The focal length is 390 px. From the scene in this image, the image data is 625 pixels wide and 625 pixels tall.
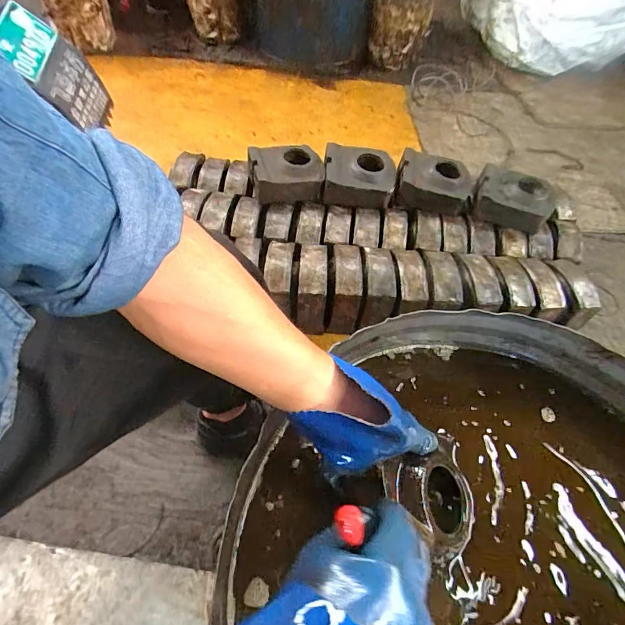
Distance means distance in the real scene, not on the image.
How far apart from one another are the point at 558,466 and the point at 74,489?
0.812 m

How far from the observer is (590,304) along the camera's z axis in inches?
35.96

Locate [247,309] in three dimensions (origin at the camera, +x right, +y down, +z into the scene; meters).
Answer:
(-0.052, -0.002, 0.317)

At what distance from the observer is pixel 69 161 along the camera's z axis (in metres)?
0.220

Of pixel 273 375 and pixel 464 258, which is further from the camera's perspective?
pixel 464 258

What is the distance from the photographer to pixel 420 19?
1816 mm

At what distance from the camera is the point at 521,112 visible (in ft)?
6.457

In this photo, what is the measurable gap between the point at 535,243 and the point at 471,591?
2.923 feet

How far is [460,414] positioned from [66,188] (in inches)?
20.22

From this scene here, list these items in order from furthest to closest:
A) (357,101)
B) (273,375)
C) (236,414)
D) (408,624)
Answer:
(357,101), (236,414), (273,375), (408,624)

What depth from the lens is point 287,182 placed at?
0.994 meters

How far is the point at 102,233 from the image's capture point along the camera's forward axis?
0.245 metres

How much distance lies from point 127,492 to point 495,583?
63.0cm

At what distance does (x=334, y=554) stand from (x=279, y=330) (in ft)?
0.557

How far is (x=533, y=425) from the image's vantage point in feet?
1.762

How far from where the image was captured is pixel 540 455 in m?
0.510

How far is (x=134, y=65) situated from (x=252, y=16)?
681mm

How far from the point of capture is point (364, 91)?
1.922m

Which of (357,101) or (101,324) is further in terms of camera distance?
(357,101)

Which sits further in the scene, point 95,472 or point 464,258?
point 464,258

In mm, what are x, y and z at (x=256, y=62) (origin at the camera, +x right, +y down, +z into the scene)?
(-281, -1252, 1952)

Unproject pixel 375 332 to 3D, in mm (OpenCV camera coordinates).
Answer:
(84, 27, 521)

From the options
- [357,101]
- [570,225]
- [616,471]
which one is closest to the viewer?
[616,471]
